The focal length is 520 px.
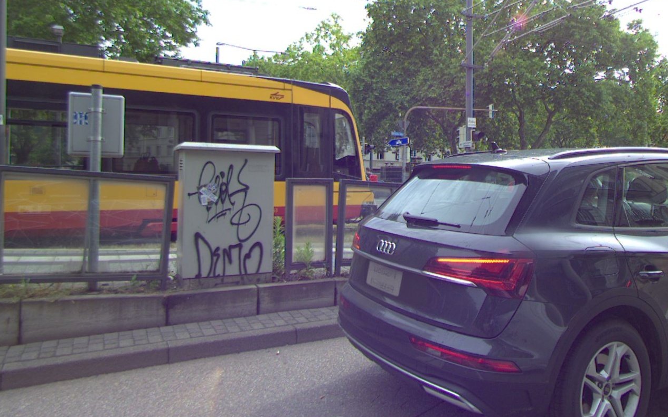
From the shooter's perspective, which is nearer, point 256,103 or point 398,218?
point 398,218

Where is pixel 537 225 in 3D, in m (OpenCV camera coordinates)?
(1.04, 0.09, 2.57)

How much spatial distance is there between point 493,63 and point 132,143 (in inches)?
1234

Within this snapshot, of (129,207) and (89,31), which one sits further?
(89,31)

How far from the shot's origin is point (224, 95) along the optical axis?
1055 centimetres

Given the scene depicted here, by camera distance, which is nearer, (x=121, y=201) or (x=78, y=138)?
(x=78, y=138)

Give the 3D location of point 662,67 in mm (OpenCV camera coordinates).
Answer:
(48477, -19829, 70609)

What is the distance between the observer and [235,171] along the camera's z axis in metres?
4.79

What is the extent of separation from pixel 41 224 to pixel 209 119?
4.52m

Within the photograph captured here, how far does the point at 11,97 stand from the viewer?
917 centimetres

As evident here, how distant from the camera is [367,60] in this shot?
4516 centimetres

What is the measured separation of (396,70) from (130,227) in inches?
1525

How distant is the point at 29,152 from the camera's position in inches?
368

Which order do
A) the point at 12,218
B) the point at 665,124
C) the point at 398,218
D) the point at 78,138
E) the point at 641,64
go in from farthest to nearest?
the point at 665,124
the point at 641,64
the point at 12,218
the point at 78,138
the point at 398,218

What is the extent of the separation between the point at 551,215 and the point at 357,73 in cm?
4307

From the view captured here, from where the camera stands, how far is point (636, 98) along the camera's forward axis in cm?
4118

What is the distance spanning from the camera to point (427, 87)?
42.1 metres

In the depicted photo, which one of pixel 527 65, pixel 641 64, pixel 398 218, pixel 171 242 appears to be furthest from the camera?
pixel 641 64

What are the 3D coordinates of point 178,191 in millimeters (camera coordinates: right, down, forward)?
(-1322, -149, 4685)

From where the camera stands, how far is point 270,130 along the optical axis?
12.8m

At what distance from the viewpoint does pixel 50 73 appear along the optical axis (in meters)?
9.39

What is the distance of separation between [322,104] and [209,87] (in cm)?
234

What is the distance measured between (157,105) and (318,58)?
4531 centimetres
